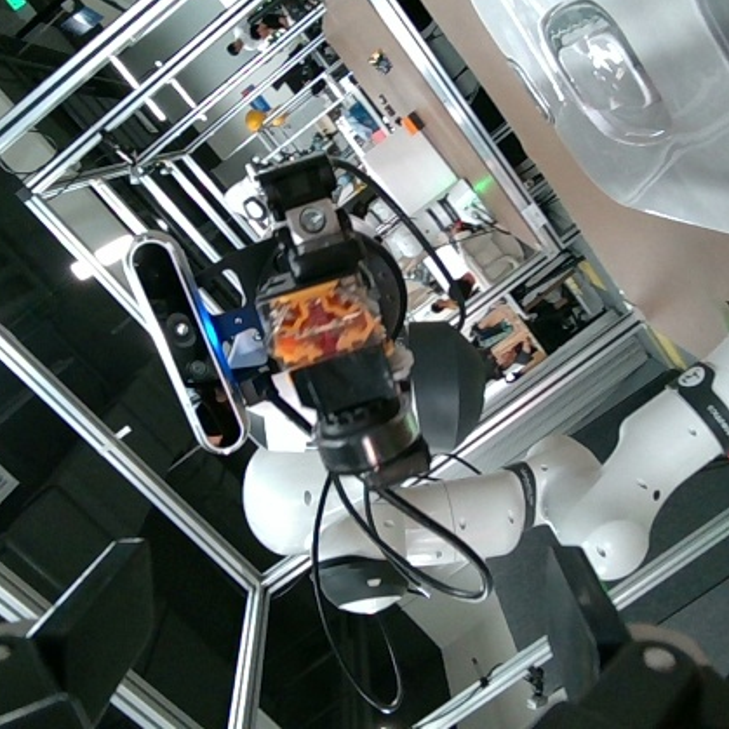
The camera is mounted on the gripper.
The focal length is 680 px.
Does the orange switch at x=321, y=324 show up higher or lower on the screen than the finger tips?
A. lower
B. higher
B
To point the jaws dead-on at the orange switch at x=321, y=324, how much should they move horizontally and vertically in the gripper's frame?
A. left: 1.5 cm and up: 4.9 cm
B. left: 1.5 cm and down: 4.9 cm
A
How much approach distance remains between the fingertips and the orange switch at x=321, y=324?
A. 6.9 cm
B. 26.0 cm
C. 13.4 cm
A
